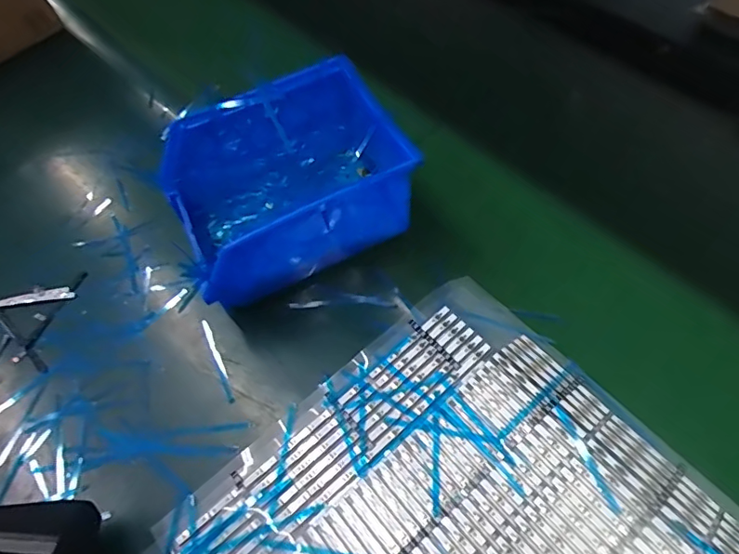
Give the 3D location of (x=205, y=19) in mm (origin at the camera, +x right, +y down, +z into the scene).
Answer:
(-340, -537, 1088)

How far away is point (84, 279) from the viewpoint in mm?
356

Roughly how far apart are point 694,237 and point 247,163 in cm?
42.6

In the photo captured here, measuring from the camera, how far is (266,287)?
1.034 ft

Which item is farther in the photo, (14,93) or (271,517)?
(14,93)

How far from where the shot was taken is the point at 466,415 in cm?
27.3

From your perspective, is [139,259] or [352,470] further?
[139,259]

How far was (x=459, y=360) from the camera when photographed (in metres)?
0.287

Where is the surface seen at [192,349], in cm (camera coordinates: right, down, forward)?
(-10.8, 4.4, 32.0)

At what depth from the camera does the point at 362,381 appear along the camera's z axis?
290mm

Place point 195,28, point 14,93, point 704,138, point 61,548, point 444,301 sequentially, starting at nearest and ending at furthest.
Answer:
1. point 61,548
2. point 444,301
3. point 704,138
4. point 14,93
5. point 195,28

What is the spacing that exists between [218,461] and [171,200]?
168 millimetres

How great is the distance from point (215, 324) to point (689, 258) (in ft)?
1.467

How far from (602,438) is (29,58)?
2.006ft

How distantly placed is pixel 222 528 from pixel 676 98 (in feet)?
1.630

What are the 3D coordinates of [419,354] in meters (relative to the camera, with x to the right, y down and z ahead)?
(0.029, 0.044, 0.293)

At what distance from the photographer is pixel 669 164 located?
48.3 centimetres

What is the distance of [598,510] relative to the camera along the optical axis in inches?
9.47

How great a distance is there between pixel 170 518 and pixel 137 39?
0.891 metres

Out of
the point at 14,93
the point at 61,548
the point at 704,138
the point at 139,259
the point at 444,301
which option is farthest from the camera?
the point at 14,93

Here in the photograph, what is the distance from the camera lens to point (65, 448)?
0.969 ft

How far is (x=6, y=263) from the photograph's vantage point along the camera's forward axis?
583mm

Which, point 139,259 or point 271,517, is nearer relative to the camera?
point 271,517
